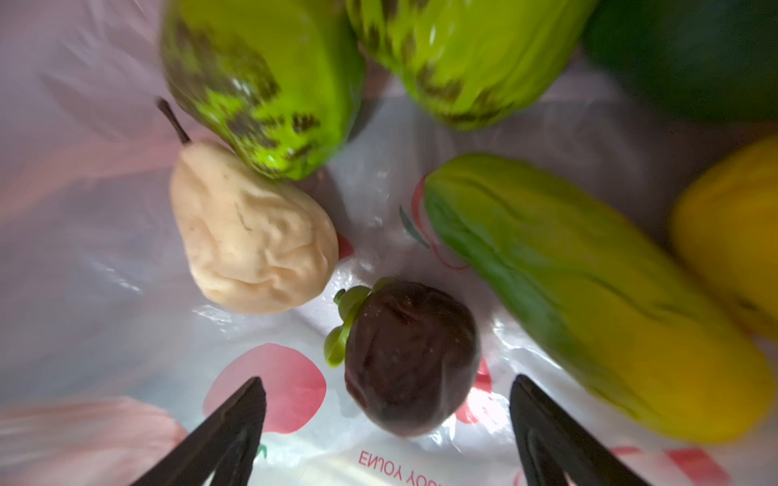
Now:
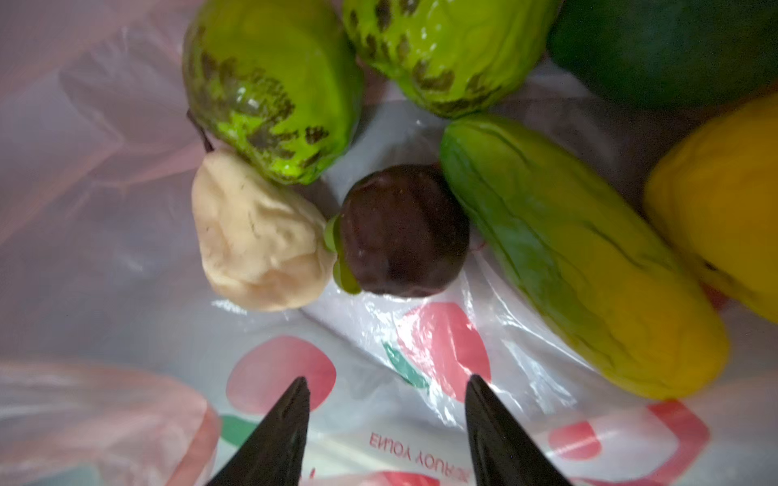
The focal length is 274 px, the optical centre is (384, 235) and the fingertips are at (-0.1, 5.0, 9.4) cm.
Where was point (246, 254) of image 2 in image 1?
[237, 249]
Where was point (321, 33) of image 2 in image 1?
[316, 8]
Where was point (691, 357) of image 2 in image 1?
[724, 407]
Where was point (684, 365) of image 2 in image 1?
[717, 415]
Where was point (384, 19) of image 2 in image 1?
[390, 9]
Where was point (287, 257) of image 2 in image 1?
[283, 250]
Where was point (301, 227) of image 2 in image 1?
[296, 216]
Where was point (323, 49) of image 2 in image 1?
[318, 27]
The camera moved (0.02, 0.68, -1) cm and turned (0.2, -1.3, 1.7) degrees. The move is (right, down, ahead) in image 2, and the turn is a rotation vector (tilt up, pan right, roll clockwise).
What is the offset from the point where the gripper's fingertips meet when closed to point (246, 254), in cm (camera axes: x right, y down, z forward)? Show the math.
In image 1: (237, 249)
Lens distortion: small
Corrected for the turn = (237, 249) rotated by (-0.2, 1.3, -1.7) degrees = (245, 254)
Disparity in x = 245 - 246 = -1 px, too small to triangulate
Depth: about 12.7 cm
Right of the camera = (x - centre x) * depth / focal length = (246 - 384) * 12.7 / 274 = -6.4 cm
Down from the camera = (y - centre y) * depth / focal length = (254 - 235) * 12.7 / 274 = 0.9 cm
From the fingertips = (right, down, depth) - fingertips = (-6.4, 0.9, 12.7) - (-0.1, 5.0, 9.4) = (-6.3, -4.1, 3.3) cm
Would the fingertips close on that exact spot? no
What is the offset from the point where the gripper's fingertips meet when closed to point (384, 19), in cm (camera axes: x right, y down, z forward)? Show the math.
In image 1: (390, 9)
Lens distortion: small
Corrected for the turn = (390, 9) rotated by (-0.2, 1.3, -1.7) degrees = (390, 10)
Disparity in y = 10 - 19 = -9 px, too small to triangulate
Depth: about 8.5 cm
Right of the camera: about 0.0 cm
Down from the camera: about -6.3 cm
From the fingertips = (right, down, depth) - fingertips = (0.0, -6.3, 8.5) - (-0.1, 5.0, 9.4) = (0.1, -11.3, -0.9) cm
Would the fingertips close on that exact spot? no
